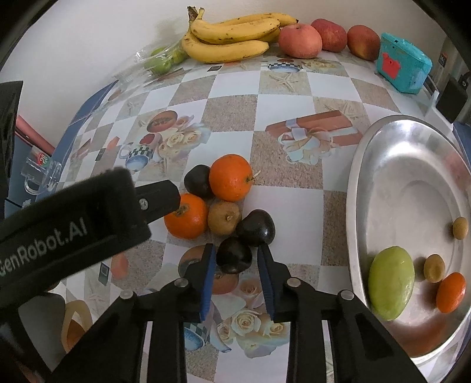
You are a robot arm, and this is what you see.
1. Hey, how wide's the brown fruit seen at (225, 217)?
2.3 centimetres
2. What is the direct line distance between the steel plate seen at (379, 164) and the brown fruit seen at (225, 217)?
14.7 centimetres
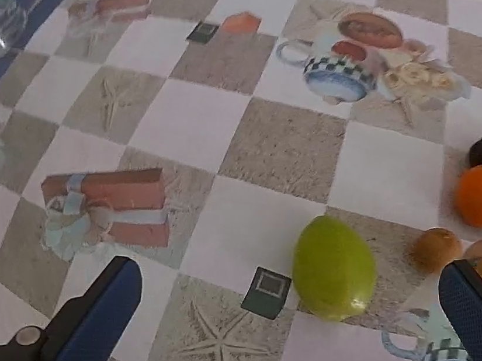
3. Hey, how wide's the green mango seen at (332, 269)?
3.9 centimetres
4. What is the direct line distance between the green mango seen at (332, 269) and the desk seen at (223, 152)?
10.3 centimetres
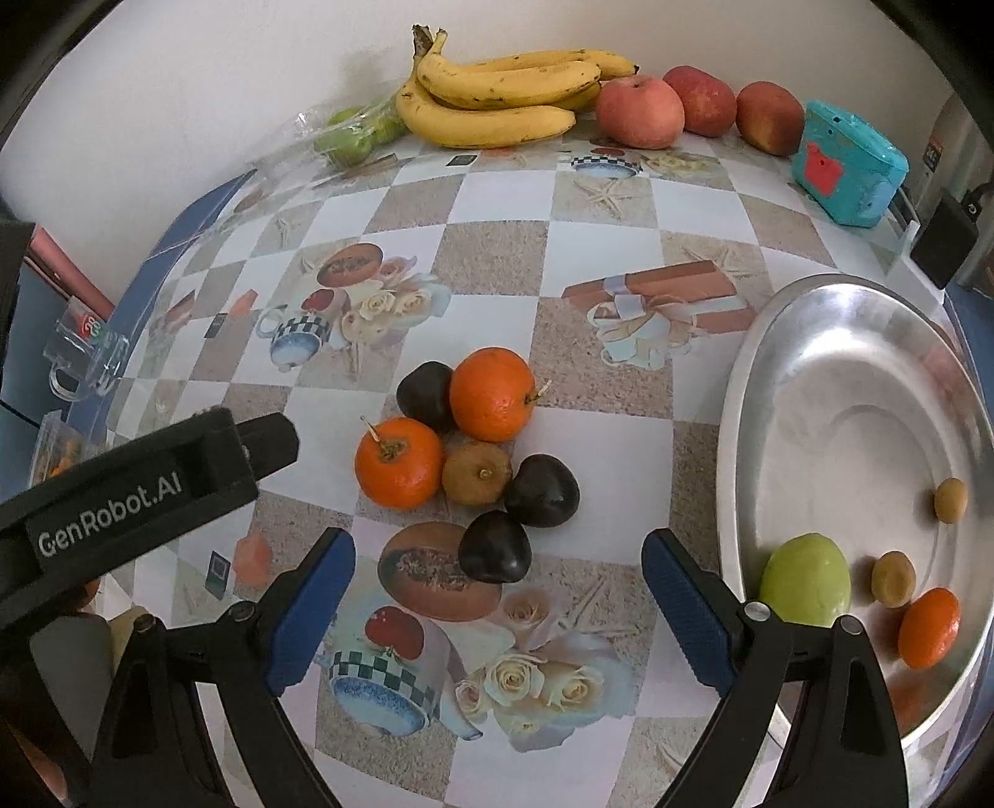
5. Hey, how wide's the fruit seen at (473, 460)?
2.5 centimetres
6. What is the direct line distance between the green fruit seen at (805, 588) and the table seen at (497, 249)?
21.8 centimetres
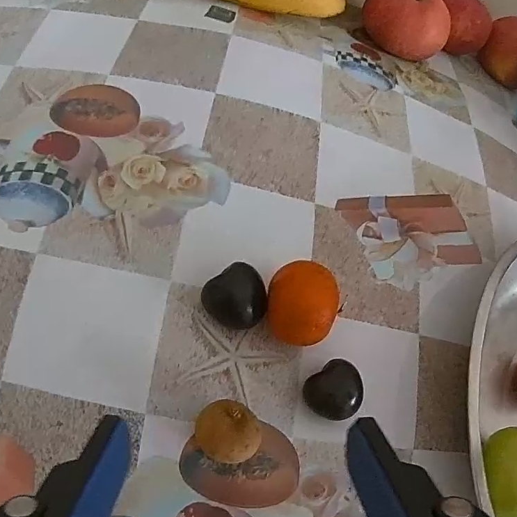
7. Hey, how wide's the small brown fruit seen at (227, 431)?
2.6 centimetres
8. What is the direct line distance between the orange seen at (302, 302) and the small brown fruit seen at (227, 431)?
5.9 centimetres
